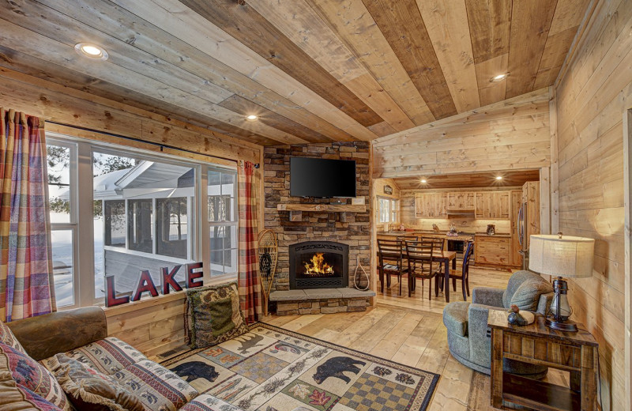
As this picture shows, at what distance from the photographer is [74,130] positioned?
95.7 inches

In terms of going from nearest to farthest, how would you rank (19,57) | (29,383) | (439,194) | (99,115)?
(29,383) < (19,57) < (99,115) < (439,194)

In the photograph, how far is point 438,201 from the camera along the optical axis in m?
8.49

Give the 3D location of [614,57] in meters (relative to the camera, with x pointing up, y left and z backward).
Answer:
(0.87, -1.74, -1.70)

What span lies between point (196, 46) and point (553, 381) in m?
3.91

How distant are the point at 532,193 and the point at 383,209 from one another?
3.94m

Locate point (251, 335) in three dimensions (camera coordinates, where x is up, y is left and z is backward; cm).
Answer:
(-153, 76, -343)

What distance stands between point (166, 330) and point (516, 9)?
4075 millimetres

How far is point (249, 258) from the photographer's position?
3.86 m

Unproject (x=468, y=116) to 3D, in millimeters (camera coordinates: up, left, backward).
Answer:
(1188, -2032, -3895)

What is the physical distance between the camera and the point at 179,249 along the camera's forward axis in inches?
138

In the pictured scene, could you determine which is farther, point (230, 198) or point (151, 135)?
point (230, 198)

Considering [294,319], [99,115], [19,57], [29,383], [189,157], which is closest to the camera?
[29,383]

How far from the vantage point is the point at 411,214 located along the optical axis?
9156 mm

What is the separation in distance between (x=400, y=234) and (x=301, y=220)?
4.88 m

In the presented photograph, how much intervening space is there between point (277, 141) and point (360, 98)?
61.5 inches

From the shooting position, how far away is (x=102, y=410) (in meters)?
1.19

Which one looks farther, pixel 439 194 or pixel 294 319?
pixel 439 194

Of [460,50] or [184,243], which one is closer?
[460,50]

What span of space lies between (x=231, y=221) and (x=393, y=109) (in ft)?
8.33

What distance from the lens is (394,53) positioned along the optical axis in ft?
7.22

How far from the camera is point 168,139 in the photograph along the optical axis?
123 inches

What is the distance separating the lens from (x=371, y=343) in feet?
10.6
